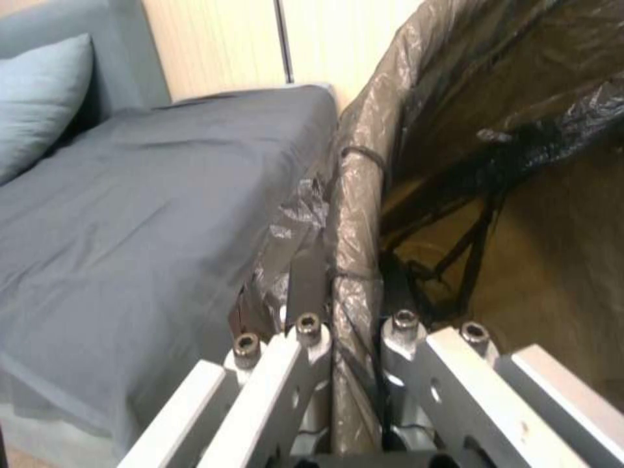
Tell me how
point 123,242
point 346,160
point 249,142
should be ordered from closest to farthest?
point 346,160 < point 123,242 < point 249,142

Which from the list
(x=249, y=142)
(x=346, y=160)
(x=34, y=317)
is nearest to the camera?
(x=346, y=160)

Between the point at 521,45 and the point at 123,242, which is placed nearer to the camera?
the point at 521,45

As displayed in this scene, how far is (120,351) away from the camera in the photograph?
0.971 ft

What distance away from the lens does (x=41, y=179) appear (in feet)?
2.310

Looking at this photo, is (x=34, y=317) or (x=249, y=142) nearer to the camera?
(x=34, y=317)

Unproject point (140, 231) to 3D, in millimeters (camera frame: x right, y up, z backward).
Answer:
(-232, 8, -434)

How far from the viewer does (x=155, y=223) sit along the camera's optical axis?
440 mm

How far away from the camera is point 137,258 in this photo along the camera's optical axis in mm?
387

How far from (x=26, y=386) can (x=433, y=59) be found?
404 millimetres

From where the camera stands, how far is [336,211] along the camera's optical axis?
0.122m

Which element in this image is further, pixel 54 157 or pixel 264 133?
pixel 54 157

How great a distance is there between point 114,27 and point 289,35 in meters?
0.504

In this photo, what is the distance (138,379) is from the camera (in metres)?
0.289

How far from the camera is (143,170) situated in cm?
60.5

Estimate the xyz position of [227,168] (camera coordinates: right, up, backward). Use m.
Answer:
(-0.140, 0.090, -0.541)

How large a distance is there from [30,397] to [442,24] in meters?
0.424

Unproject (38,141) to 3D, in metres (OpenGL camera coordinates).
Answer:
(-0.704, 0.190, -0.821)

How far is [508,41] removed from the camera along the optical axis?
15.5 cm

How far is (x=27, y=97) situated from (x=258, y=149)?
694mm

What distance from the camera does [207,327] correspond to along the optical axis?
358 millimetres

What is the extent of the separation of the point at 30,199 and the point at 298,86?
61.6 cm
